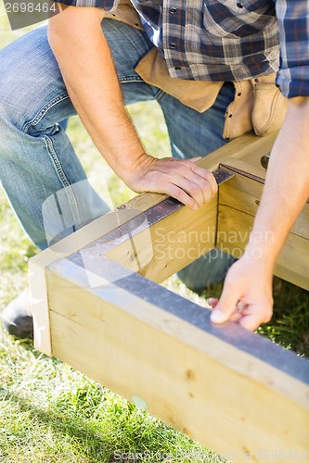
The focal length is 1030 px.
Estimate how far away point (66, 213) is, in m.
2.09
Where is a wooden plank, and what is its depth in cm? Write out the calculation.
Pixel: (103, 231)
Edge pixels: (32, 303), (250, 134)
Size in pixels = √((250 - 32)² + (303 - 134)²) = 276 px
True size ≈ 48.0 cm
Depth = focal length · true size / size in pixels = 1030 · 48.0 / 276 = 179.1 cm
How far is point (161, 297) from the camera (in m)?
1.62
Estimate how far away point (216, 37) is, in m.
1.98
